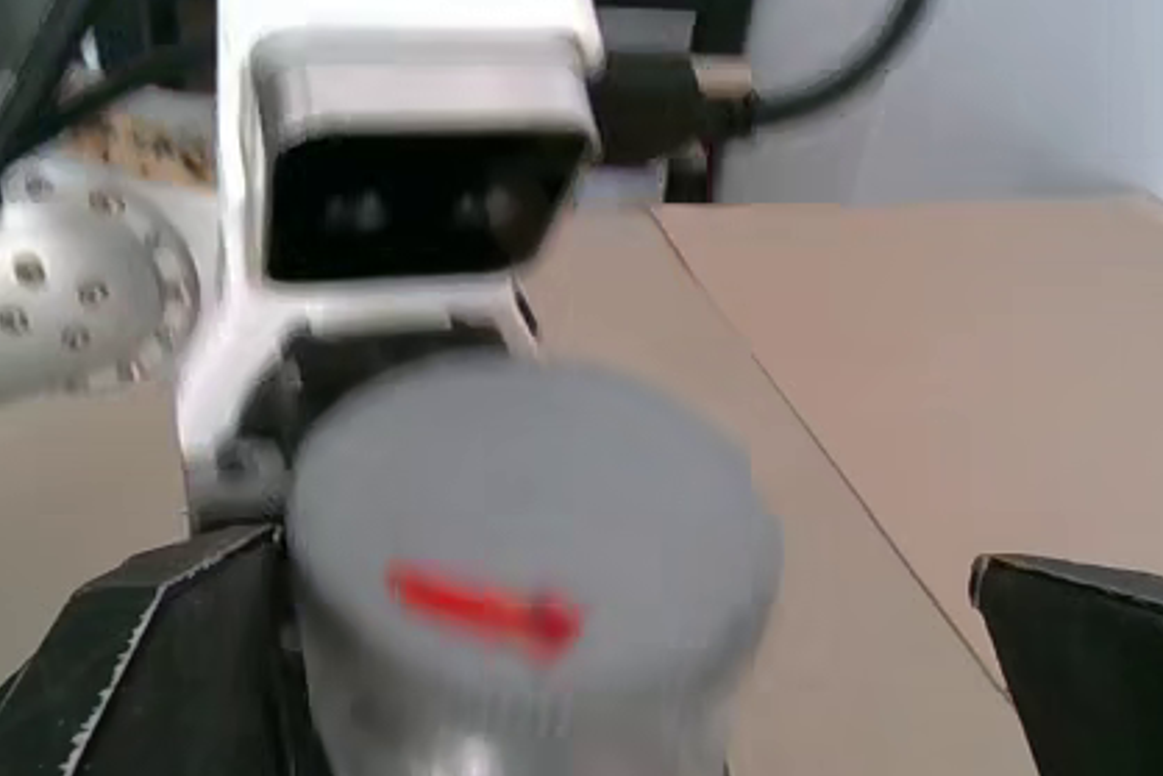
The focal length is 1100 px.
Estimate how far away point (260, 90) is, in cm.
12.2
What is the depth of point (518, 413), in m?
0.112
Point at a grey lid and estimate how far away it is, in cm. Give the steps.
Location: (513, 477)
Opposite edges: (290, 502), (779, 565)
Size in pixels = √((779 - 290)² + (565 - 502)²) = 493 px
Actual size ≈ 4.5 cm
Distance from the camera = focal length · actual size / size in pixels = 1100 · 4.5 / 493 = 10.0 cm
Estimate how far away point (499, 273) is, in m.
0.159
